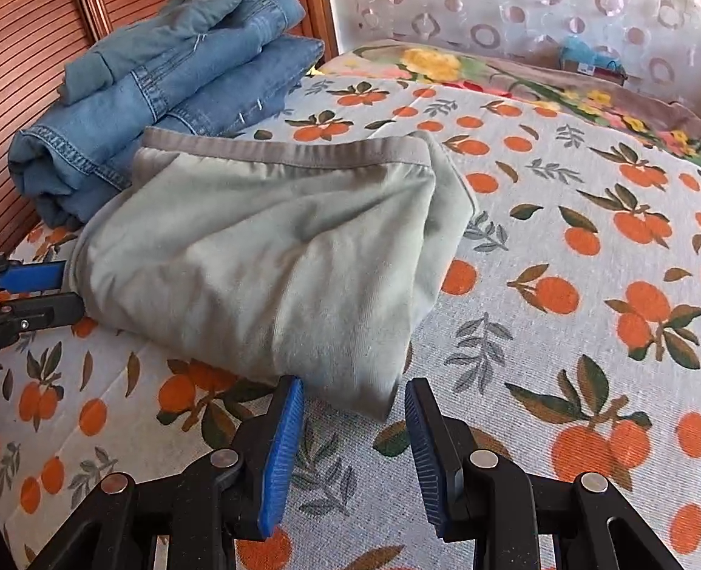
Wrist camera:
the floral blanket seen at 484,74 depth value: 95.7 centimeters
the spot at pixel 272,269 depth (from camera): 14.5 centimeters
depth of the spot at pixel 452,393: 13.6 centimeters
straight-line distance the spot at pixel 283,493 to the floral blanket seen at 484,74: 118.3 centimeters
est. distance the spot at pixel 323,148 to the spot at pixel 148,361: 13.3 centimeters
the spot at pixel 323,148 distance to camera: 17.4 centimeters
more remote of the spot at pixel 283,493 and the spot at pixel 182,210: the spot at pixel 182,210
